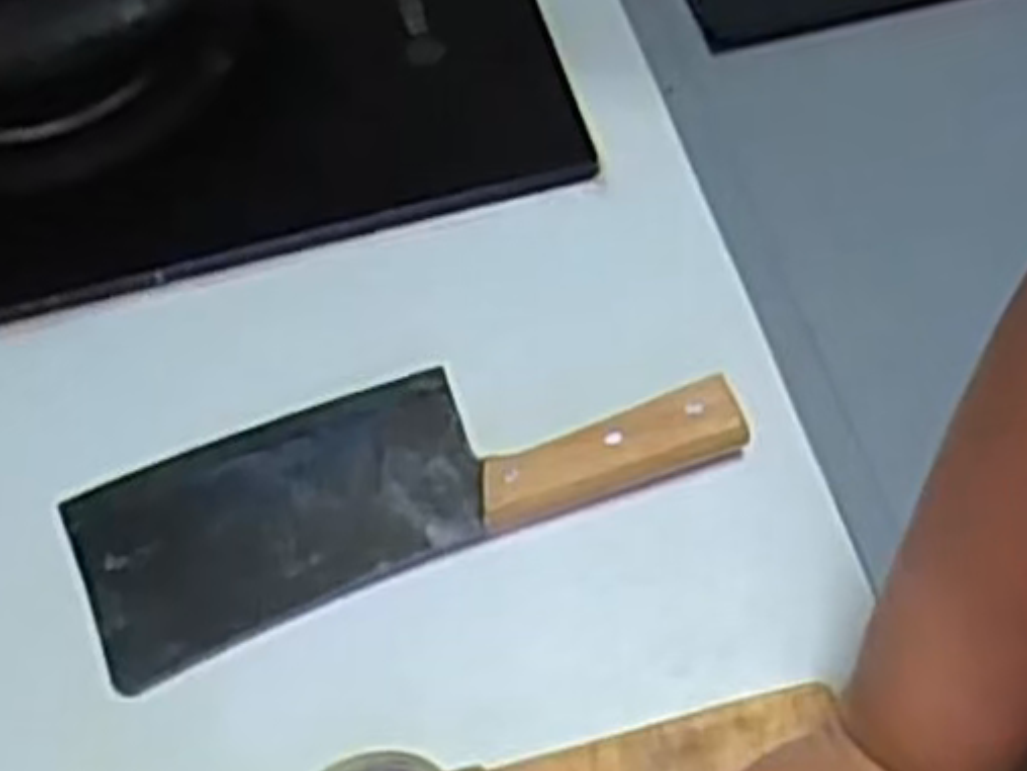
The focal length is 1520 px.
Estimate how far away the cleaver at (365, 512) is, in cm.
63.8
